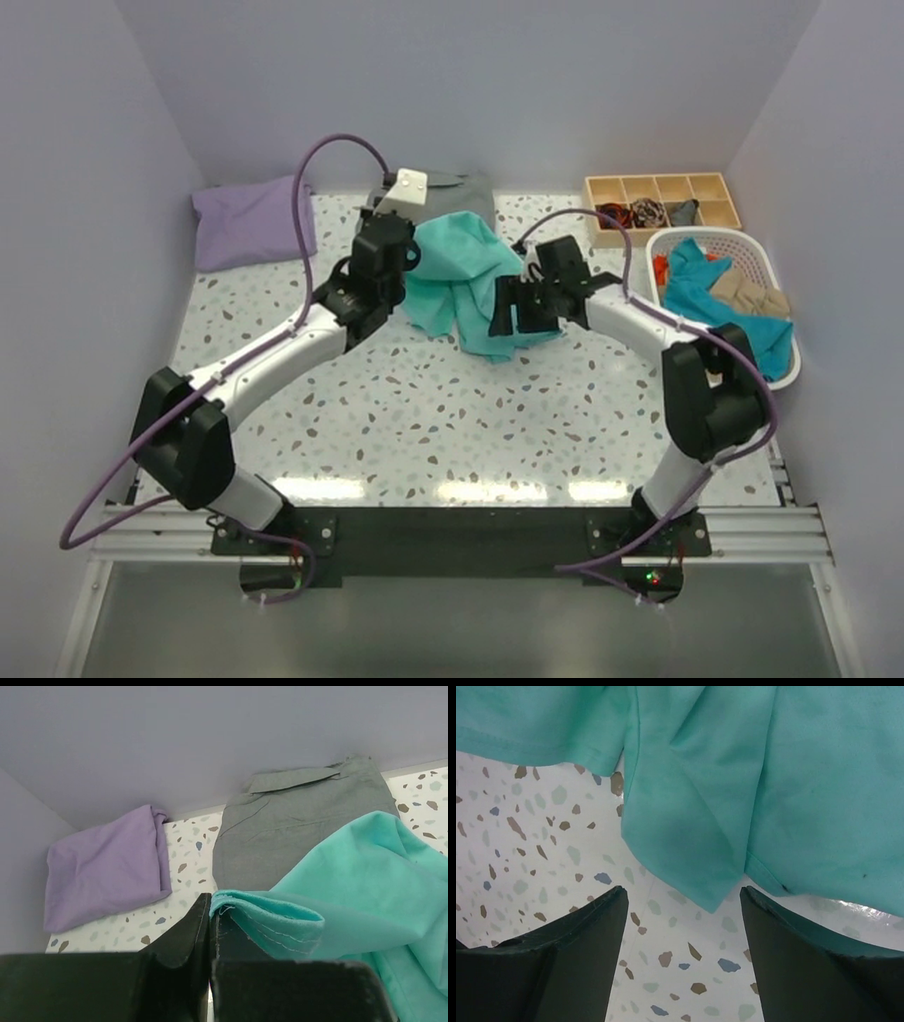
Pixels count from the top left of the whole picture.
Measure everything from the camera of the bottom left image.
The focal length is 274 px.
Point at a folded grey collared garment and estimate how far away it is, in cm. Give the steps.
Location: (301, 825)
Endpoints: (213, 859), (376, 766)
Size in the image = √((376 − 213)² + (859 − 766)²) = 188 px
True size ≈ 31.2 cm
Distance from the camera = focal length × true size / size in the image = 274 × 31.2 / 188 = 45.5 cm
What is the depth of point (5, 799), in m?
0.513
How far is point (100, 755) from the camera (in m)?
0.485
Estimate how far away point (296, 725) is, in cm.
43.4
